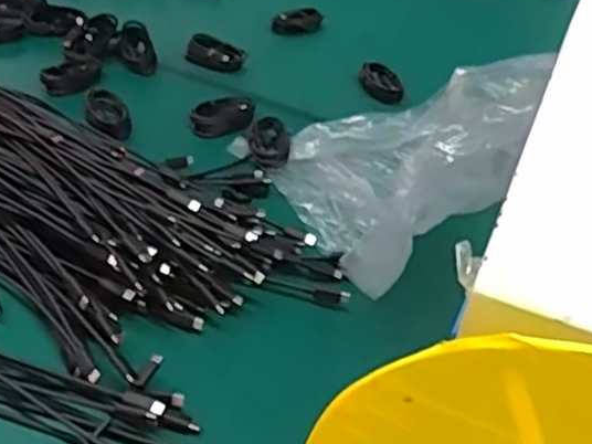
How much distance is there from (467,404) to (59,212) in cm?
40.8

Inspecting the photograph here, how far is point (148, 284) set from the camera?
544mm

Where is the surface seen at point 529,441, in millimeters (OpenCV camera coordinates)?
(70, 66, 241)

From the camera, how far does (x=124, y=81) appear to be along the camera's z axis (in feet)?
2.754

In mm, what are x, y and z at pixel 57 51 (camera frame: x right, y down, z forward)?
(-262, -188, 848)

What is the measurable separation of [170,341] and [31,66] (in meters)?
0.440

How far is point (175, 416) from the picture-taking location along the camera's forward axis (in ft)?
1.619

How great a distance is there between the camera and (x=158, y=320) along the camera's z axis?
0.559m

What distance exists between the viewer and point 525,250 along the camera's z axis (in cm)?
28.6

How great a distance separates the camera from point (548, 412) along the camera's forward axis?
0.234 metres

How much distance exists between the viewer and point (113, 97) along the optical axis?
2.574ft

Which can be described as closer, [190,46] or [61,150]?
[61,150]

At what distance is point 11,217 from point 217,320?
17.8cm

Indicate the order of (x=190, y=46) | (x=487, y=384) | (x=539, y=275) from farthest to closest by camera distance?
(x=190, y=46) → (x=539, y=275) → (x=487, y=384)

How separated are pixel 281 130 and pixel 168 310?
27.3 centimetres

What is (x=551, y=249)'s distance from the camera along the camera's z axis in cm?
28.6

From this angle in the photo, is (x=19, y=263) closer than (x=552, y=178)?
No

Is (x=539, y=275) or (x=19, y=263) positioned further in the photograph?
(x=19, y=263)

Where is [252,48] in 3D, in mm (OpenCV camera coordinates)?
(-54, -213, 958)

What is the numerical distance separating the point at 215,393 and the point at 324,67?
0.534 meters

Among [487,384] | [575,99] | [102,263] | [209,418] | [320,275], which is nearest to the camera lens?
[487,384]

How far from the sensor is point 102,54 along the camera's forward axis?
2.837 ft

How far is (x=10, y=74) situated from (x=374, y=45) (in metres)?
0.450
